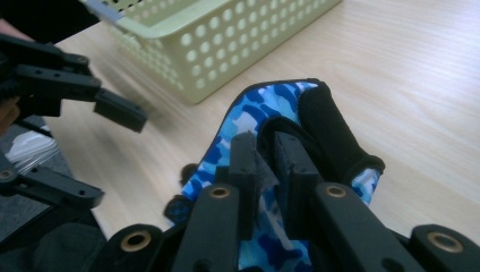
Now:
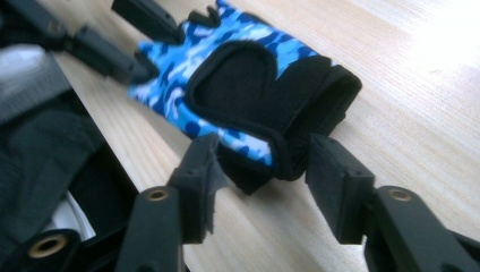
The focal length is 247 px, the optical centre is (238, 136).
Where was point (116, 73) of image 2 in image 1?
moved
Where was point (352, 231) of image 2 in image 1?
on the gripper
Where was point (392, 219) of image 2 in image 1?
on the gripper
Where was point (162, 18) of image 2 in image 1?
moved
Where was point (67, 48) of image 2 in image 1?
moved
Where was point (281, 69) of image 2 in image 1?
moved
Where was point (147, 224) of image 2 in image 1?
on the gripper
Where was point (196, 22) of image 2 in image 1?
moved
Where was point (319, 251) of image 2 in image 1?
out of view
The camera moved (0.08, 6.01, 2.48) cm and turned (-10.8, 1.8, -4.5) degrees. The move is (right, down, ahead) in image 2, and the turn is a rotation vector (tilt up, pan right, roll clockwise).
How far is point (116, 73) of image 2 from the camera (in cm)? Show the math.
In image 1: it moved, so can't triangulate
Depth ~ 13.8 cm
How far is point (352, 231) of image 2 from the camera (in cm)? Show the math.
In image 1: it moves with the camera, so can't triangulate
Depth ~ 7.2 cm
